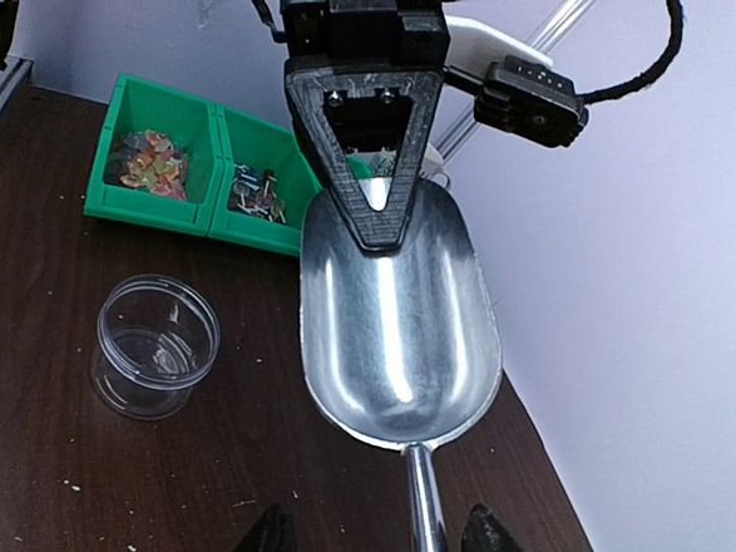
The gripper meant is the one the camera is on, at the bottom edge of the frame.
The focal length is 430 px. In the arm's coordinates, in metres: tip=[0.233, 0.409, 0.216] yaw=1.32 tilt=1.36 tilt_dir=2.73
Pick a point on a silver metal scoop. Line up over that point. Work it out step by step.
Silver metal scoop: pixel (403, 345)
Where the gripper would land: below the image
Gap right in the image ≈ 0.008 m
Gap up in the image ≈ 0.064 m
Image right, in the arm's axes = (cos(yaw), sin(yaw)) = (cos(1.32), sin(1.32)) = (0.248, 0.969)
Image up, in the arm's axes = (-sin(yaw), cos(yaw)) = (-0.969, 0.248)
Move = gap right × image right + gap up × image up = 0.008 × (0.248, 0.969) + 0.064 × (-0.969, 0.248) = (-0.060, 0.024) m
Goal = tip + move = (0.233, 0.409) + (-0.060, 0.024) = (0.173, 0.433) m
Length of the move = √((-0.060)² + 0.024²) = 0.065 m
Lined up before moving (within 0.02 m)? 0.065 ≥ 0.02, so no
